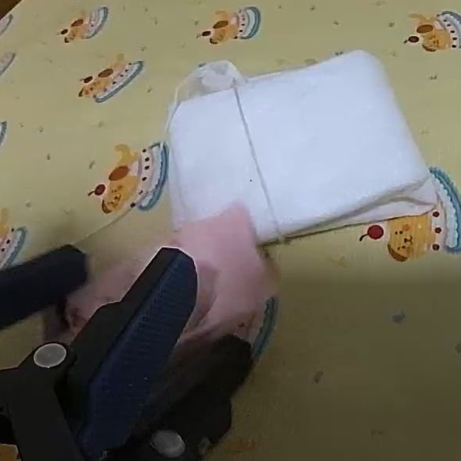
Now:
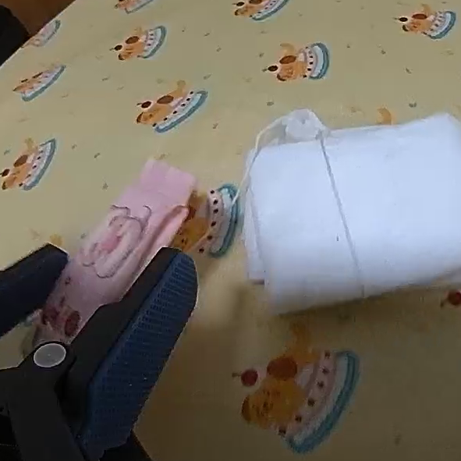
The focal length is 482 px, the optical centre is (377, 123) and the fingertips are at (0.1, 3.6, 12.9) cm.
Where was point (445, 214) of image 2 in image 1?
[359, 149]
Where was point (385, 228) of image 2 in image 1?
[298, 167]
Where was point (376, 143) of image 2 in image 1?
[288, 84]
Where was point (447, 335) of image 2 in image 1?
[367, 270]
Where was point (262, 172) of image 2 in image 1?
[181, 124]
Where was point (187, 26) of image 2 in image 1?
[128, 4]
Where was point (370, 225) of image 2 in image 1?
[283, 166]
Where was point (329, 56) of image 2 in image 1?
[260, 17]
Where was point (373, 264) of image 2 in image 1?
[287, 203]
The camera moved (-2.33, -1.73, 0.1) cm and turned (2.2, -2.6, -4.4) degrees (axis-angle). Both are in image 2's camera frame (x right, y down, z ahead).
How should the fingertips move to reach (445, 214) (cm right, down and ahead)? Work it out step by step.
Same point in image 1: (359, 149)
Lens distortion: small
With the camera's turn undone = (359, 149) rotated by (-2.2, 2.6, 4.4) degrees = (378, 167)
Shift in x = 378 - 445 = -67 px
Pixels from centre = 378 - 377 = 1 px
Depth = (focal length · move right - pixels from centre · move ahead) / shift = (482 · (-2.33) - 1 · 0.1) / (-67) = (-1123.06 - 0.1) / (-67) = -1123.16 / (-67) = 16.8 cm
Right of the camera = (x - centre x) · depth / focal length = (445 - 377) · 16.8 / 482 = 2.4 cm
Down from the camera = (y - centre y) · depth / focal length = (214 - 123) · 16.8 / 482 = 3.2 cm
Offset = (right, down, depth) - fingertips = (2.4, 3.2, 16.8) - (0.1, 3.6, 12.9) = (2.3, -0.4, 3.9) cm
Between the fingers? no
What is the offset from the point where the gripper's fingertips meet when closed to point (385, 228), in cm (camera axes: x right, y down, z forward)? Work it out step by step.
Same point in image 1: (298, 167)
Lens distortion: small
With the camera's turn undone = (298, 167) rotated by (-2.2, 2.6, 4.4) degrees = (316, 180)
Shift in x = 316 - 385 = -69 px
Pixels from centre = 316 - 377 = -61 px
Depth = (focal length · move right - pixels from centre · move ahead) / shift = (482 · (-2.33) - (-61) · 0.1) / (-69) = (-1123.06 - (-6.1)) / (-69) = -1116.96 / (-69) = 16.2 cm
Right of the camera = (x - centre x) · depth / focal length = (385 - 377) · 16.2 / 482 = 0.3 cm
Down from the camera = (y - centre y) · depth / focal length = (228 - 123) · 16.2 / 482 = 3.5 cm
Offset = (right, down, depth) - fingertips = (0.3, 3.5, 16.2) - (0.1, 3.6, 12.9) = (0.2, -0.1, 3.3) cm
Between the fingers? no
